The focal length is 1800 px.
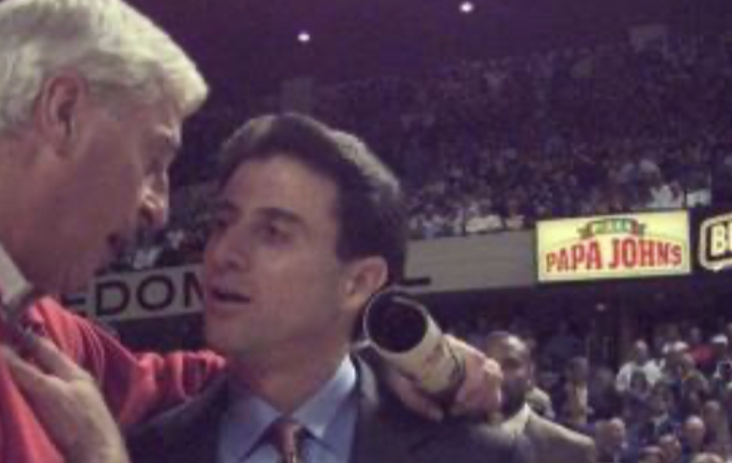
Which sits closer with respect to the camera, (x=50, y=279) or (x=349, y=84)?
(x=50, y=279)

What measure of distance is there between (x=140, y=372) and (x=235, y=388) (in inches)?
7.0

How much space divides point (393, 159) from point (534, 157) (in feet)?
7.98

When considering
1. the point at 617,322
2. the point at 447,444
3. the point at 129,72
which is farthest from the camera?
the point at 617,322

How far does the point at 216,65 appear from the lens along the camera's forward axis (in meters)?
30.3

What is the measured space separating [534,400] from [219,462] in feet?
14.1

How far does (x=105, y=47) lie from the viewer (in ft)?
5.40

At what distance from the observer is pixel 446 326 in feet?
75.5

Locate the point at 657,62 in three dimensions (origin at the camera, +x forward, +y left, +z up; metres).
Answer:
(27.57, -4.34, 2.51)

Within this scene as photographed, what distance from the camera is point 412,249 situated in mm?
24153

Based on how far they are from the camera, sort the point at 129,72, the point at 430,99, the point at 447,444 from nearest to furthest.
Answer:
the point at 129,72 < the point at 447,444 < the point at 430,99

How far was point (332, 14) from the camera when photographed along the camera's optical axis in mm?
28233

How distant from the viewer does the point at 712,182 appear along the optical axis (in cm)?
2239

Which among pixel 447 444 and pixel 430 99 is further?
pixel 430 99

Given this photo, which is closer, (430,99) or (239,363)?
(239,363)

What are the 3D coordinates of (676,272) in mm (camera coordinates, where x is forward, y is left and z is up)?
(21359, -3604, -482)

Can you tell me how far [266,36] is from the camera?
29.1m

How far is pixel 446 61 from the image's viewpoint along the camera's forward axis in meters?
31.0

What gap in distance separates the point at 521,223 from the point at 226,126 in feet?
27.7

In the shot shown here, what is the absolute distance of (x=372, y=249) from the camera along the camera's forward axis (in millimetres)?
2108

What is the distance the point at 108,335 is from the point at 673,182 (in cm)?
2149

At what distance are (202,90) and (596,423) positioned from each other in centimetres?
1223

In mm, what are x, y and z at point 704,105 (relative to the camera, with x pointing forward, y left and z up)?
(25897, -4730, 1757)
